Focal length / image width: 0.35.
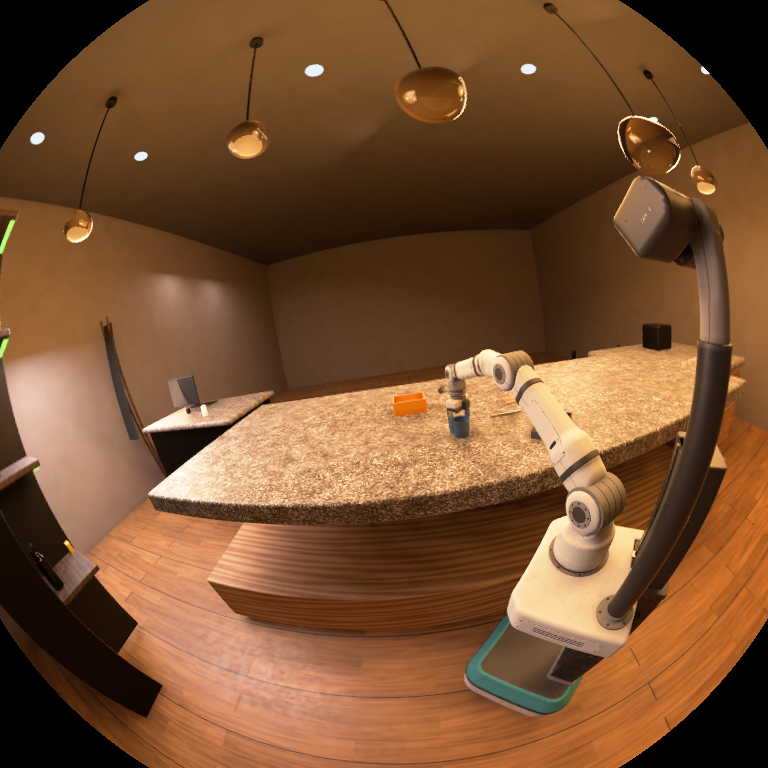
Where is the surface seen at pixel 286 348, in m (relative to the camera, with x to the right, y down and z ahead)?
(-3.015, -1.098, 7.976)

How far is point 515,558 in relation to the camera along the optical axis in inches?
39.93

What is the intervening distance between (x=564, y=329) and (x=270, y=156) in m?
7.774

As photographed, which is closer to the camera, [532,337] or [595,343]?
[595,343]

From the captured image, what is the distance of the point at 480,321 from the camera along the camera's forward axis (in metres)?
7.604

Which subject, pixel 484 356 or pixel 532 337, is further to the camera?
pixel 532 337

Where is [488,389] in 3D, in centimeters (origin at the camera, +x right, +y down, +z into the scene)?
(66.4, 3.5, 163.8)

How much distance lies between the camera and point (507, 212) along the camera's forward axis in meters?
5.397

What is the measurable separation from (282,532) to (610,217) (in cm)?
708.6

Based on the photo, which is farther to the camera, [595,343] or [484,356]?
[595,343]

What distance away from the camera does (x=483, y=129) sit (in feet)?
7.286

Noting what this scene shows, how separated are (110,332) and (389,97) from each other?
159.42 inches

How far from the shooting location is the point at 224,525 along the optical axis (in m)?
2.084

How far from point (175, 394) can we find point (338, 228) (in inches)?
206.06

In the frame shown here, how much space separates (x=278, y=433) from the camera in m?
1.460

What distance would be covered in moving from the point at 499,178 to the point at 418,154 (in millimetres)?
1812

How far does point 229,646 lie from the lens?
874 millimetres

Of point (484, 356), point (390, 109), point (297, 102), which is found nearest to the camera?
point (484, 356)

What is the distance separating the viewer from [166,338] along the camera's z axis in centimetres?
334.8

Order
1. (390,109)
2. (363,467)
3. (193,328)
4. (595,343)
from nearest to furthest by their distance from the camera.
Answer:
(363,467) → (390,109) → (193,328) → (595,343)

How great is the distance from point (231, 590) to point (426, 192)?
604.8 centimetres

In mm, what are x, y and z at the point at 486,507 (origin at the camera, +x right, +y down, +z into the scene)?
(618, 745, 1441)

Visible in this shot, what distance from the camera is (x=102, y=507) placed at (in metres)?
1.685
